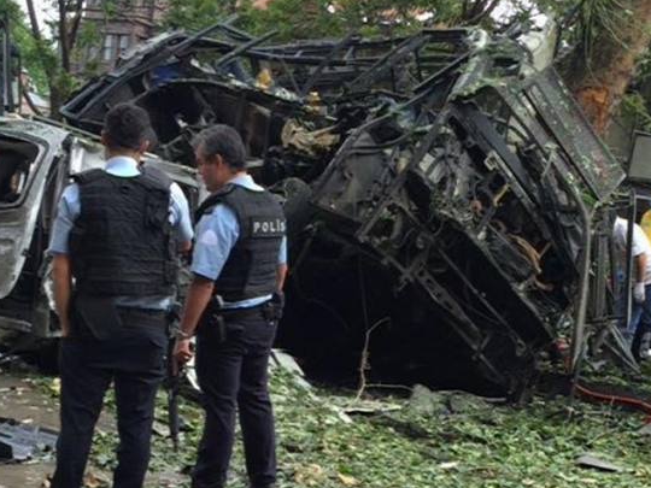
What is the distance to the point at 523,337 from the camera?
872cm

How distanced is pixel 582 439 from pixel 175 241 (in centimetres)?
434

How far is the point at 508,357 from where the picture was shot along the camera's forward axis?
8793 mm

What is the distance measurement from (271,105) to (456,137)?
214 centimetres

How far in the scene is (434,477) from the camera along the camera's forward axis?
20.1 ft

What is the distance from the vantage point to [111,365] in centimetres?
430

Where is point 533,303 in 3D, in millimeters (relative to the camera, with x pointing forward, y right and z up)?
(8457, 1568, -445)

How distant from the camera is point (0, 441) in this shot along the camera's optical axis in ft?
17.7

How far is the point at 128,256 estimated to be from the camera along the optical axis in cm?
431

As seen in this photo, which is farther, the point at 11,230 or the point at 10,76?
the point at 10,76

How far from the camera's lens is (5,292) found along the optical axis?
7.11 meters

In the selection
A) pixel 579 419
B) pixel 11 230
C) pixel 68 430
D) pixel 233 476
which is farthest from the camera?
pixel 579 419

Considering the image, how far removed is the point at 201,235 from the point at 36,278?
9.78 feet

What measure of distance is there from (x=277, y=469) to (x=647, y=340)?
5954 millimetres

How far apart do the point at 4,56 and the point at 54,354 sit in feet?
14.4

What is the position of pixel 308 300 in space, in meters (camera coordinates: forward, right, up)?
(9.67, -0.15, -0.49)

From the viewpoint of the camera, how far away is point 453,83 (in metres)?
8.34

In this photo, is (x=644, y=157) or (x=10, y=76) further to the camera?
(x=644, y=157)

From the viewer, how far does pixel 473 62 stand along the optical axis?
8406mm

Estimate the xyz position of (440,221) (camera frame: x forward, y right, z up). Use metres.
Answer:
(8.09, 0.83, 0.17)

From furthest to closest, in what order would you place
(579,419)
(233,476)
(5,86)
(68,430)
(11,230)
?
1. (5,86)
2. (579,419)
3. (11,230)
4. (233,476)
5. (68,430)

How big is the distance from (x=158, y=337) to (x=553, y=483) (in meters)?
2.94

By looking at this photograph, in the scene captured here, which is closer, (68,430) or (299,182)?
(68,430)
